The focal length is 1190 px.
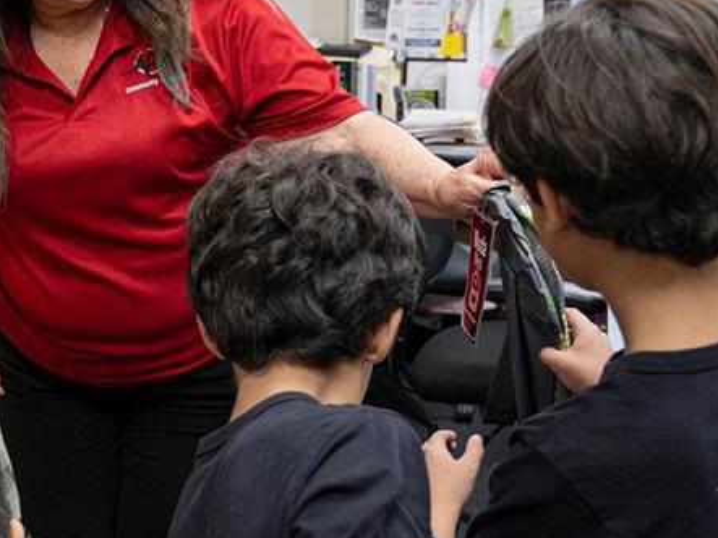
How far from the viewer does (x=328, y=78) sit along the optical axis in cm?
160

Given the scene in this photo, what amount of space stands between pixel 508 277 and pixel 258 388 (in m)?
0.52

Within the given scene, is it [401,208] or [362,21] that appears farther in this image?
[362,21]

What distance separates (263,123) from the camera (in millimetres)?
1585

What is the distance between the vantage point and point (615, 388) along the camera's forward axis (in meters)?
0.97

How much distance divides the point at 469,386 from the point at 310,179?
1.75m

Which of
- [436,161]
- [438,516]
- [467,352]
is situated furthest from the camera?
[467,352]

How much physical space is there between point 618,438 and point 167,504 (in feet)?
2.57

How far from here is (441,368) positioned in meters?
2.78

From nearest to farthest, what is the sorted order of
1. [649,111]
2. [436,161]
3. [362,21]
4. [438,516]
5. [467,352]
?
[649,111] → [438,516] → [436,161] → [467,352] → [362,21]

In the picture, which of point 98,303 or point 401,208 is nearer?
point 401,208

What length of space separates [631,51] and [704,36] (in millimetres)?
53

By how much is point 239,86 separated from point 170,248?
0.23 metres

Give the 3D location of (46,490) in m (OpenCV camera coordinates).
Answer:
(-0.42, 0.30, 1.59)

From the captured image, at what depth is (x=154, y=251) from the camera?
1.54 meters

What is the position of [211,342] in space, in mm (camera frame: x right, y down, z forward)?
(-134, 67, 1084)

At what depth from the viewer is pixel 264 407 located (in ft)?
3.30

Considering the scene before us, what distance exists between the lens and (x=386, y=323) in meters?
1.08

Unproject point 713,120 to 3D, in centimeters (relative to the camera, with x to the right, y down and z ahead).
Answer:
(26, -11, 92)

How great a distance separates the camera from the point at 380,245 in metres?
1.08

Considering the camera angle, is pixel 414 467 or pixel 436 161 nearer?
pixel 414 467

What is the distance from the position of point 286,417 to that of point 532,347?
571 millimetres

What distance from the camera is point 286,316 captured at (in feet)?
3.40
